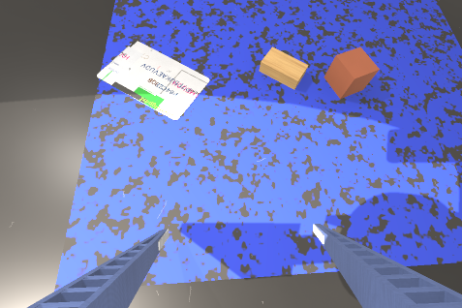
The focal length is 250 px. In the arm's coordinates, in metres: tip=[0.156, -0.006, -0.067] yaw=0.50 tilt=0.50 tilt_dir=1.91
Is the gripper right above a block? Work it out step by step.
Block: at (283, 68)
Going straight down, the gripper lands at: (239, 234)
Error right in the picture ≈ 0.044 m
Error up in the picture ≈ 0.145 m
Picture right, in the arm's axes = (cos(yaw), sin(yaw)) = (cos(0.50), sin(0.50)) = (0.878, 0.479)
Picture up, in the arm's axes = (-sin(yaw), cos(yaw)) = (-0.479, 0.878)
Move = error right * picture right + error up * picture up = 0.044 * (0.878, 0.479) + 0.145 * (-0.479, 0.878) = (-0.031, 0.148) m
New position = tip + move = (0.156, -0.006) + (-0.031, 0.148) = (0.125, 0.142) m
Length of the move = sqrt((-0.031)^2 + 0.148^2) = 0.151 m
Lined up (within 0.02 m)? 0.151 >= 0.02, so no
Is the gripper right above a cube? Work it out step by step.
Cube: at (350, 72)
Going straight down, the gripper lands at: (239, 234)
Error right in the picture ≈ 0.097 m
Error up in the picture ≈ 0.128 m
Picture right, in the arm's axes = (cos(yaw), sin(yaw)) = (cos(0.50), sin(0.50)) = (0.878, 0.479)
Picture up, in the arm's axes = (-sin(yaw), cos(yaw)) = (-0.479, 0.878)
Move = error right * picture right + error up * picture up = 0.097 * (0.878, 0.479) + 0.128 * (-0.479, 0.878) = (0.024, 0.159) m
New position = tip + move = (0.156, -0.006) + (0.024, 0.159) = (0.180, 0.153) m
Length of the move = sqrt(0.024^2 + 0.159^2) = 0.161 m
Lined up (within 0.02 m)? 0.161 >= 0.02, so no
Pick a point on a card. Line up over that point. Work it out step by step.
Card: at (154, 80)
Going straight down, the gripper lands at: (239, 234)
Error right in the picture ≈ -0.074 m
Error up in the picture ≈ 0.136 m
Picture right, in the arm's axes = (cos(yaw), sin(yaw)) = (cos(0.50), sin(0.50)) = (0.878, 0.479)
Picture up, in the arm's axes = (-sin(yaw), cos(yaw)) = (-0.479, 0.878)
Move = error right * picture right + error up * picture up = -0.074 * (0.878, 0.479) + 0.136 * (-0.479, 0.878) = (-0.130, 0.084) m
New position = tip + move = (0.156, -0.006) + (-0.130, 0.084) = (0.026, 0.078) m
Length of the move = sqrt((-0.130)^2 + 0.084^2) = 0.155 m
Lined up before the move (within 0.02 m)? 0.155 >= 0.02, so no
